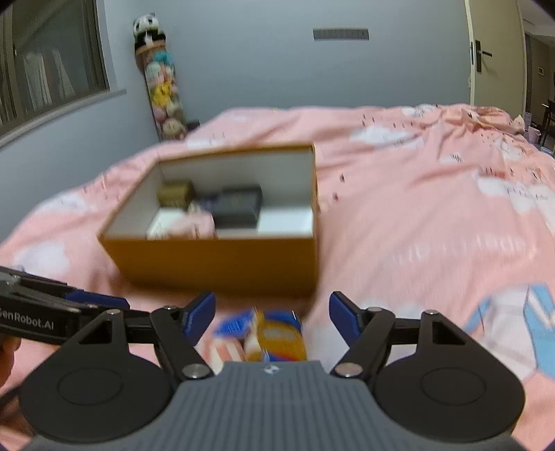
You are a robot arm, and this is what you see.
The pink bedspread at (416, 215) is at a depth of ten inches.
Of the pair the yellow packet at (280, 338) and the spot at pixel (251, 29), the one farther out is the spot at pixel (251, 29).
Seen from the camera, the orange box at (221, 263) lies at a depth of twelve inches.
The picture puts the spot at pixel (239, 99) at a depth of seventy-six inches.
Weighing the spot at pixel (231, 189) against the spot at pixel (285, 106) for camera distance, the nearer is the spot at pixel (231, 189).
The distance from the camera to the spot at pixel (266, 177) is eighteen inches.
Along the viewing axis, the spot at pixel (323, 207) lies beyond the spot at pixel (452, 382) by sixteen inches.
